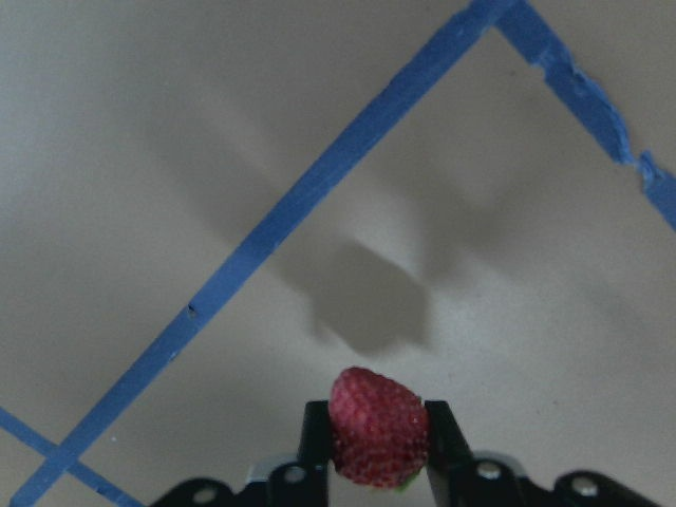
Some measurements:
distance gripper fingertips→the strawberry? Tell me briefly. Straight-line range from the fingertips to the strawberry: 2.6 cm.
